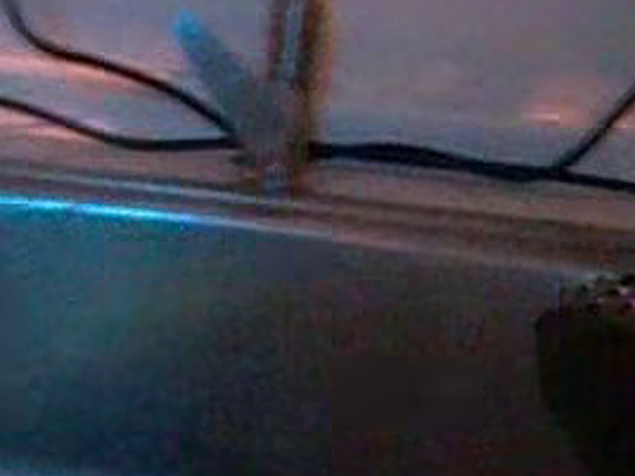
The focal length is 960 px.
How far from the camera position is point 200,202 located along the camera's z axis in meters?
0.443

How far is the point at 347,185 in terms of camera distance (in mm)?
480

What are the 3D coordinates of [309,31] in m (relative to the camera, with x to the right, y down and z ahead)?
(-0.005, -0.096, 0.445)

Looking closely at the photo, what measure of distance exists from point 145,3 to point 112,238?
0.126m

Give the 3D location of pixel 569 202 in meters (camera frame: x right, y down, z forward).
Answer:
(0.122, -0.018, 0.493)

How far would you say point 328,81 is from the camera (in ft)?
1.652

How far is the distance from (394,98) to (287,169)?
0.085 meters

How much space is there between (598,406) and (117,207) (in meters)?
0.357

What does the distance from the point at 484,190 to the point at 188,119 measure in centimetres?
15.4

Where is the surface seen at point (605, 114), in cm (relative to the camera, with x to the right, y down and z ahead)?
(14.5, -6.4, 51.2)

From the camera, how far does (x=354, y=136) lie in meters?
0.512

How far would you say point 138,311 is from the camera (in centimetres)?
43.9

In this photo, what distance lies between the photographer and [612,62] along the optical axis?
0.501 m

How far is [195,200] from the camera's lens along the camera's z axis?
0.443 metres

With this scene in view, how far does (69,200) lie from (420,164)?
0.619ft

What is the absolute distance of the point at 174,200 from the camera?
44.0cm

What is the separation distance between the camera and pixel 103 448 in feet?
1.500
